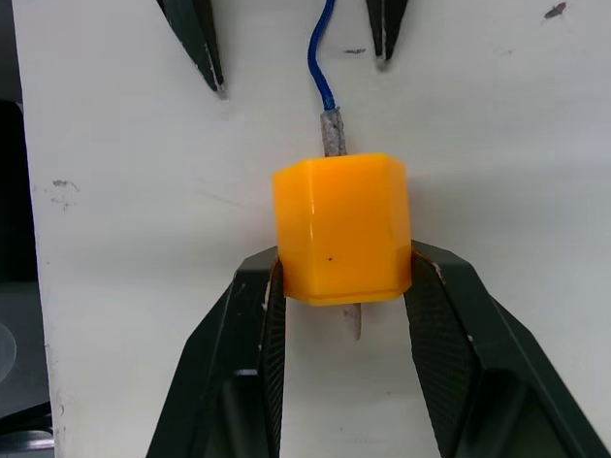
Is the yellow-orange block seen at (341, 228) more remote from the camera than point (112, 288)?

No.

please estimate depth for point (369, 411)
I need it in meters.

0.089 m.

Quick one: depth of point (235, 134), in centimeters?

11.3 cm.

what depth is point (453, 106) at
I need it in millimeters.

112 mm.

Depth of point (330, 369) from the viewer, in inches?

3.7 in.

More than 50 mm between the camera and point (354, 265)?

Yes.

